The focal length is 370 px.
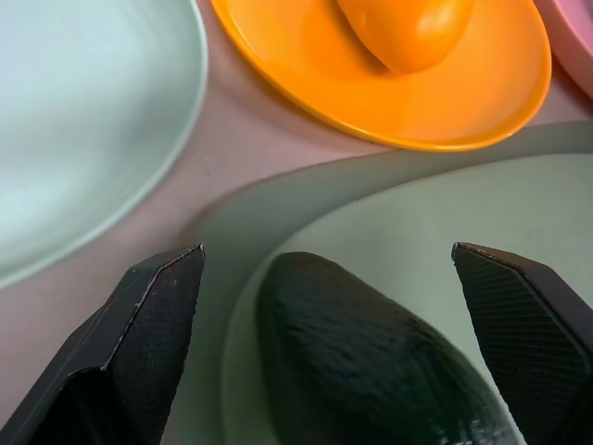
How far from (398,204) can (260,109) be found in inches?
3.00

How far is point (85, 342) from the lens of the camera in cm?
6.0

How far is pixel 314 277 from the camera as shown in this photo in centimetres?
11.6

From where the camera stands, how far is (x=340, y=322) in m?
0.099

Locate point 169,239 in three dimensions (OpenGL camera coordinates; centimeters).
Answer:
(-4.7, -0.6, -13.6)

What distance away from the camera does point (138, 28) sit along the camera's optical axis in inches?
6.23

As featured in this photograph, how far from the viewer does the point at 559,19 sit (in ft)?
0.734

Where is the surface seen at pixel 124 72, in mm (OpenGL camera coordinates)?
(-72, 64, -153)

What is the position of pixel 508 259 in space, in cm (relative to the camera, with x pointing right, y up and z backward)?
(4.8, -0.8, -8.2)

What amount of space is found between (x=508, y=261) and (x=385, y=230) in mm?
79

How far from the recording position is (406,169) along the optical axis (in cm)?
17.6

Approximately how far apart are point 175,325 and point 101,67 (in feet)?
0.416

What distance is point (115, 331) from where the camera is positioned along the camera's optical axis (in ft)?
0.201

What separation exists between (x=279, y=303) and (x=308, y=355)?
0.82 inches

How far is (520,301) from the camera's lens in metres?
0.073

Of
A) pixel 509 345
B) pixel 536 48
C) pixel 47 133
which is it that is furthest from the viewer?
pixel 536 48

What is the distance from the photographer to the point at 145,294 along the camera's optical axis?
68 mm

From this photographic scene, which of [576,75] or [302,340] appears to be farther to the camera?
[576,75]

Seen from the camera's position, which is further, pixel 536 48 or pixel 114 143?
pixel 536 48

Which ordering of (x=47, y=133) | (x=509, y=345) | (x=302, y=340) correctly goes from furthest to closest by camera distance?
1. (x=47, y=133)
2. (x=302, y=340)
3. (x=509, y=345)

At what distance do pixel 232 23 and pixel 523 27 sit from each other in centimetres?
18.2

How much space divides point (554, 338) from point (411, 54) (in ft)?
0.460

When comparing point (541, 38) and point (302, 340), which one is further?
point (541, 38)
